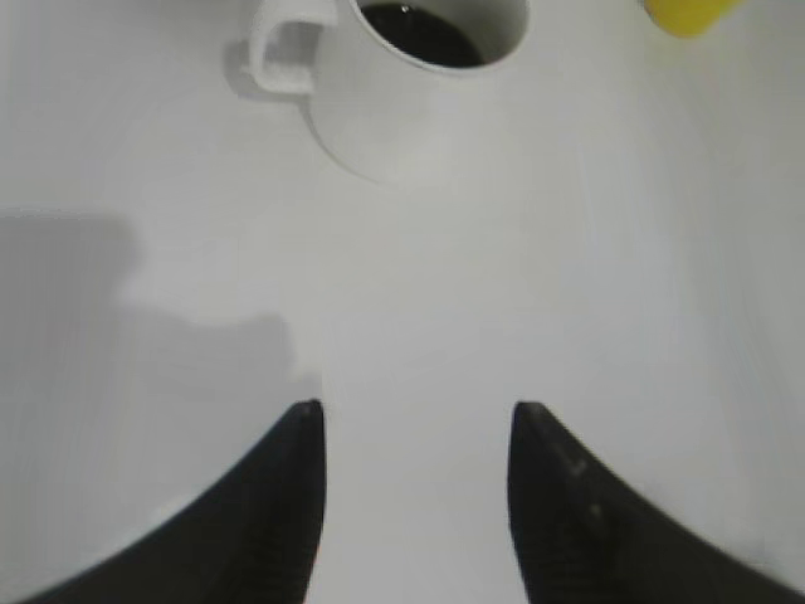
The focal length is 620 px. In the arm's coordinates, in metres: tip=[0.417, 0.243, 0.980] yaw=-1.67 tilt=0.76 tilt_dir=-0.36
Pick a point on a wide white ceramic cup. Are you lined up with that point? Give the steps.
Wide white ceramic cup: pixel (393, 113)
Going straight down, the gripper lands at: (319, 480)
Gap right in the image ≈ 0.016 m
Gap up in the image ≈ 0.147 m
Image right, in the arm's axes = (cos(yaw), sin(yaw)) = (cos(-1.67), sin(-1.67)) = (-0.099, -0.995)
Image up, in the arm's axes = (-sin(yaw), cos(yaw)) = (0.995, -0.099)
Move = gap right * image right + gap up * image up = 0.016 * (-0.099, -0.995) + 0.147 * (0.995, -0.099) = (0.145, -0.030) m
Target = tip + move = (0.417, 0.243) + (0.145, -0.030) = (0.562, 0.213) m
Distance to move = sqrt(0.145^2 + (-0.030)^2) = 0.148 m
Lined up (within 0.02 m)? 0.148 >= 0.02, so no
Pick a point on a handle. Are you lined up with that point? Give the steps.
Handle: pixel (286, 78)
Going straight down, the gripper lands at: (319, 480)
Gap right in the image ≈ -0.030 m
Gap up in the image ≈ 0.177 m
Image right, in the arm's axes = (cos(yaw), sin(yaw)) = (cos(-1.67), sin(-1.67)) = (-0.099, -0.995)
Image up, in the arm's axes = (-sin(yaw), cos(yaw)) = (0.995, -0.099)
Move = gap right * image right + gap up * image up = -0.030 * (-0.099, -0.995) + 0.177 * (0.995, -0.099) = (0.179, 0.012) m
Target = tip + move = (0.417, 0.243) + (0.179, 0.012) = (0.596, 0.255) m
Distance to move = sqrt(0.179^2 + 0.012^2) = 0.179 m
Lined up (within 0.02 m)? 0.179 >= 0.02, so no
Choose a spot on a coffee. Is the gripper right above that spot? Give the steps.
Coffee: pixel (418, 32)
Going straight down, the gripper lands at: (319, 480)
Gap right in the image ≈ 0.030 m
Gap up in the image ≈ 0.204 m
Image right, in the arm's axes = (cos(yaw), sin(yaw)) = (cos(-1.67), sin(-1.67)) = (-0.099, -0.995)
Image up, in the arm's axes = (-sin(yaw), cos(yaw)) = (0.995, -0.099)
Move = gap right * image right + gap up * image up = 0.030 * (-0.099, -0.995) + 0.204 * (0.995, -0.099) = (0.200, -0.050) m
Target = tip + move = (0.417, 0.243) + (0.200, -0.050) = (0.617, 0.193) m
Distance to move = sqrt(0.200^2 + (-0.050)^2) = 0.206 m
Lined up (within 0.02 m)? 0.206 >= 0.02, so no
